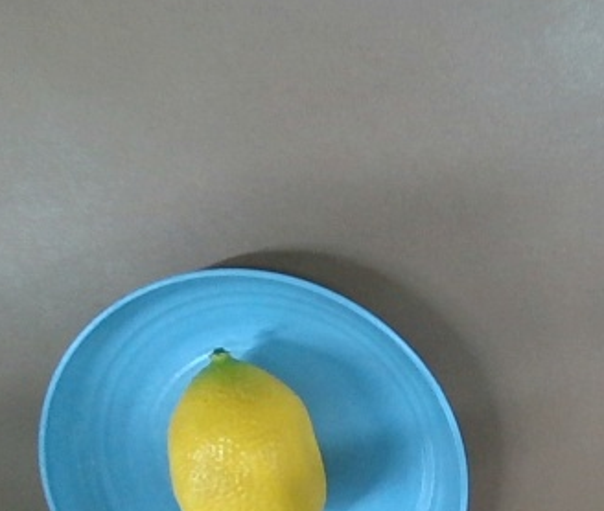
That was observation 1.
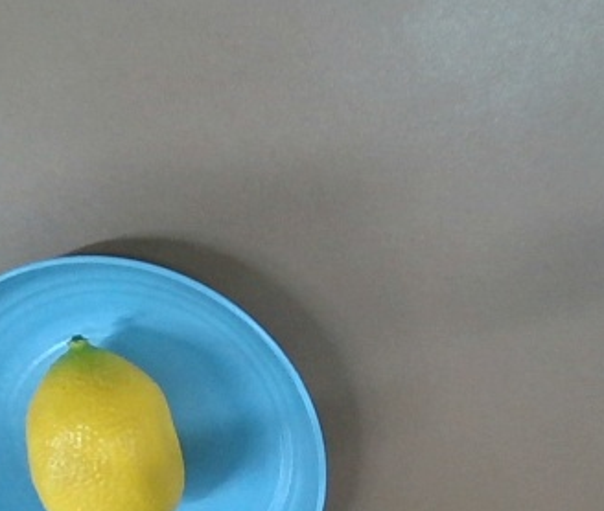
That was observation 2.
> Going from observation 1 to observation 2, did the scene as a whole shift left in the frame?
yes
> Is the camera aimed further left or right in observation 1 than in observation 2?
left
